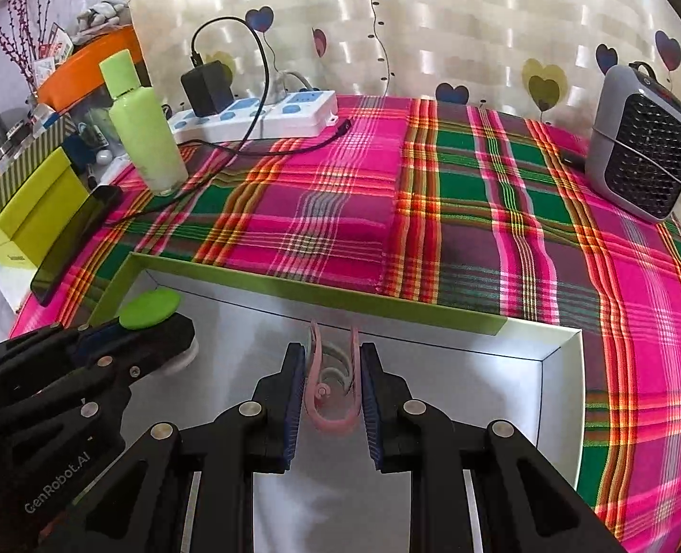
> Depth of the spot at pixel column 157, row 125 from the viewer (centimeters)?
19.7
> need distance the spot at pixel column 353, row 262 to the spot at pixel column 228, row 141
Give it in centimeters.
22.6
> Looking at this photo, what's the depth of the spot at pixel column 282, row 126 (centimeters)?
25.9
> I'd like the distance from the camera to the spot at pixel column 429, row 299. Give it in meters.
0.148
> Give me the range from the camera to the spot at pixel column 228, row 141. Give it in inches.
11.2
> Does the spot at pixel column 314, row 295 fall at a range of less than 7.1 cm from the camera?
nope
